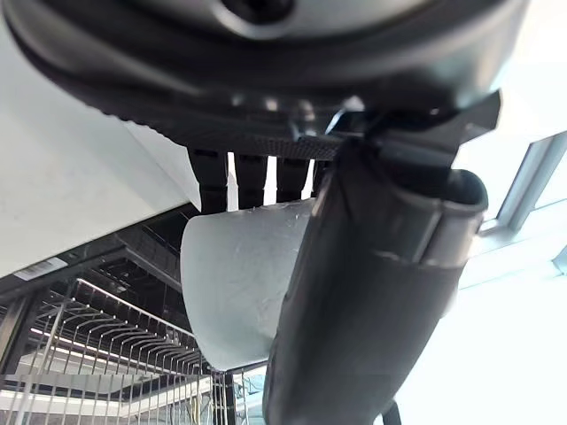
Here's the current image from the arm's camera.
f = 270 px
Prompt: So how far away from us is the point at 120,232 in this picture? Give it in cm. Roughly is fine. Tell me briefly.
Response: It's 26 cm away.

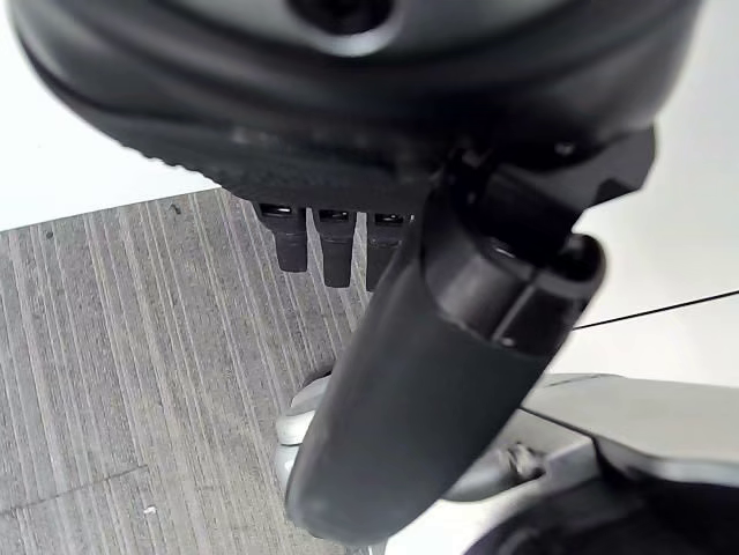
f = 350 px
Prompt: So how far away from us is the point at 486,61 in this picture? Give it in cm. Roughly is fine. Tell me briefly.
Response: It's 4 cm away.

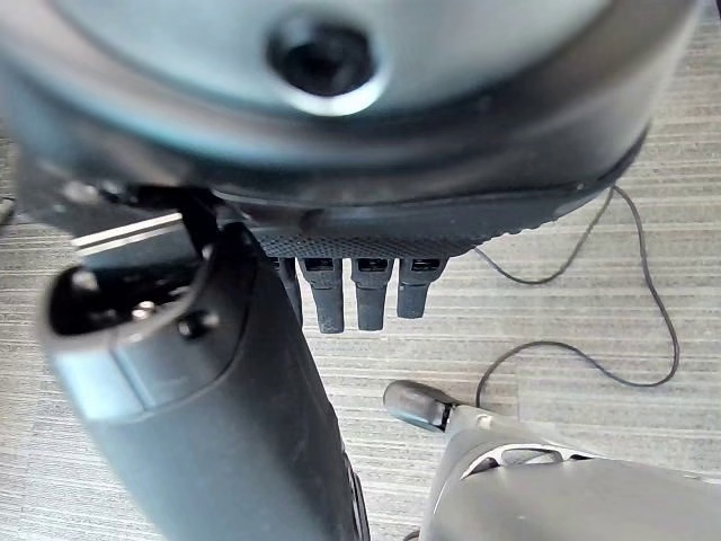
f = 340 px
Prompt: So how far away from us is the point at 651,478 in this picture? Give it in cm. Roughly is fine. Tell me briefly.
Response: It's 16 cm away.

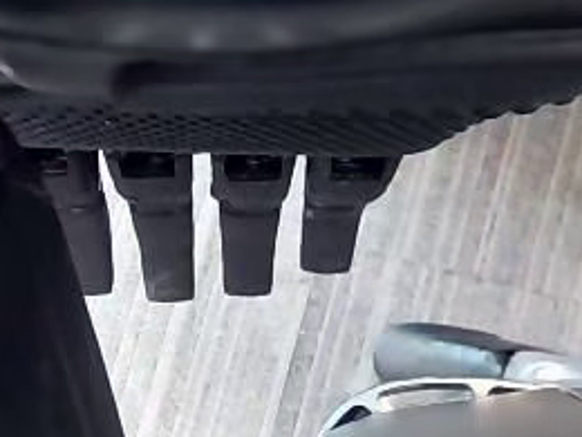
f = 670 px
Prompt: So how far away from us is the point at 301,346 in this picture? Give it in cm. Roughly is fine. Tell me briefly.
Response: It's 55 cm away.

